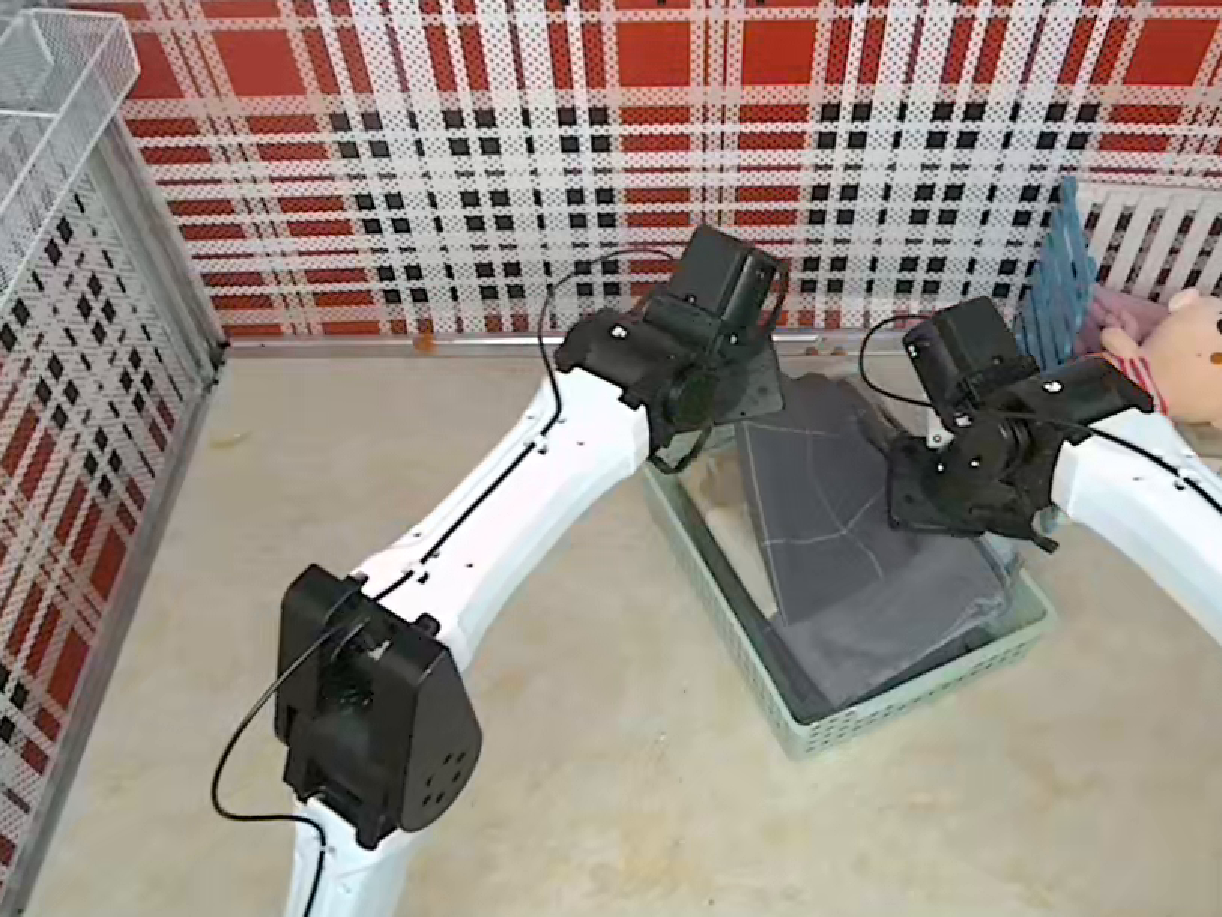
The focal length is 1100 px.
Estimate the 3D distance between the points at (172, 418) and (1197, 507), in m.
1.07
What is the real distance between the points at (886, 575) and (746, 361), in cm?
21.6
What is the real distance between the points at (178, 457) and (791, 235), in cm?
71.2
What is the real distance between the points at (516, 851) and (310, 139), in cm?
69.6
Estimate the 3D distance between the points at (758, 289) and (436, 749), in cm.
34.4
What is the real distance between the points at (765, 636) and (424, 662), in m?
0.50
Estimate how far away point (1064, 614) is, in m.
0.91
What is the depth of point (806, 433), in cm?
95.3
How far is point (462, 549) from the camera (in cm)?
55.6
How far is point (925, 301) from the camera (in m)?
1.27
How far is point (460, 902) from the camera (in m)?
0.85
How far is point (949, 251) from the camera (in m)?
1.22
